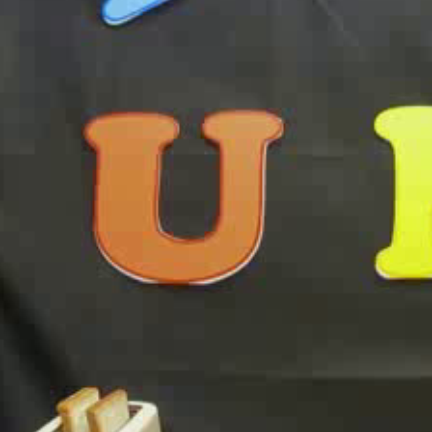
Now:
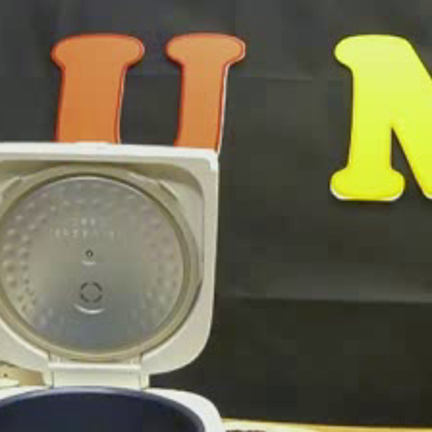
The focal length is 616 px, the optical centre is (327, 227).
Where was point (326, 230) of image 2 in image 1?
[373, 308]
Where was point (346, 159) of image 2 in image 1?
[390, 236]
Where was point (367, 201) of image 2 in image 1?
[413, 279]
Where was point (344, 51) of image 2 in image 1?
[384, 124]
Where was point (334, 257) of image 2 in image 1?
[382, 335]
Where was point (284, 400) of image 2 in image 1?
out of view
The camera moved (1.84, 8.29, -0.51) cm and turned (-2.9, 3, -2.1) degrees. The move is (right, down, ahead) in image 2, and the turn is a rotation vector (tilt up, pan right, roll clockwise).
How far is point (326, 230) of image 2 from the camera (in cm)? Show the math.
Match in image 1: (373, 308)
Lens distortion: too large to triangulate
Depth ≈ 88.0 cm
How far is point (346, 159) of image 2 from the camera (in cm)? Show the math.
Match in image 1: (390, 236)
Lens distortion: too large to triangulate
Depth ≈ 88.7 cm
